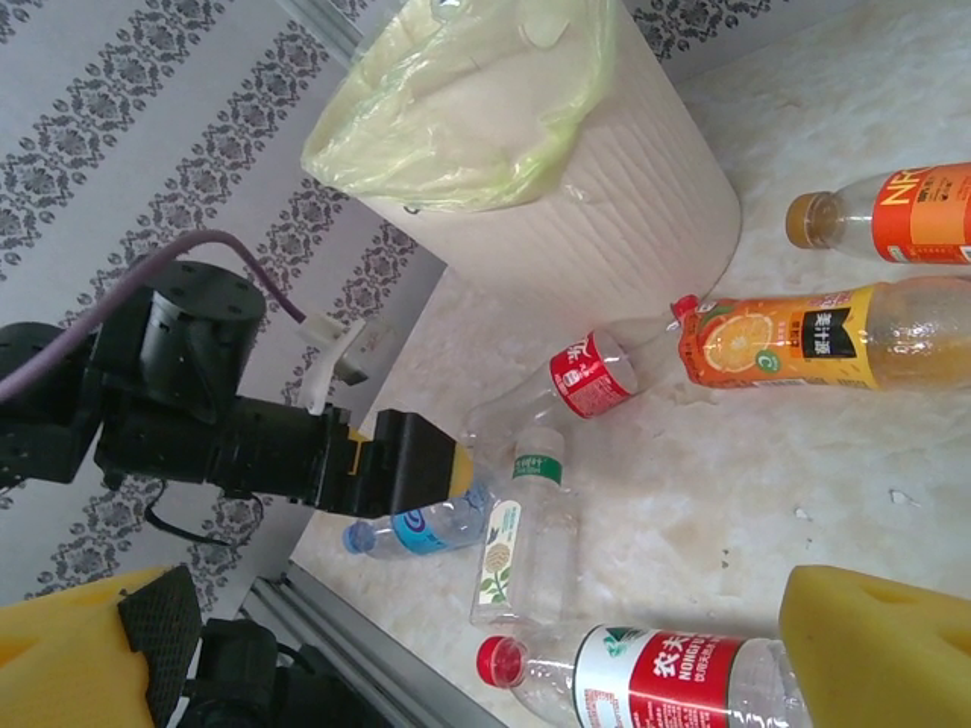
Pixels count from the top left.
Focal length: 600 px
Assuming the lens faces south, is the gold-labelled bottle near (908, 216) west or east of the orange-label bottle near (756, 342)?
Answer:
West.
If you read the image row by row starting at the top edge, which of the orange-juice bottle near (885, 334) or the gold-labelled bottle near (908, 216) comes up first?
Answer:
The gold-labelled bottle.
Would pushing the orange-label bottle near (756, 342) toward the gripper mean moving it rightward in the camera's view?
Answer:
No.
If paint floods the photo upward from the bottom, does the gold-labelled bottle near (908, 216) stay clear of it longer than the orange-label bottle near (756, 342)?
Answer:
Yes.
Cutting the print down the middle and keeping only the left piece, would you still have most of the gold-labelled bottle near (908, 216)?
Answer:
No.
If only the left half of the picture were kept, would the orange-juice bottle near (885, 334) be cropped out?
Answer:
Yes.
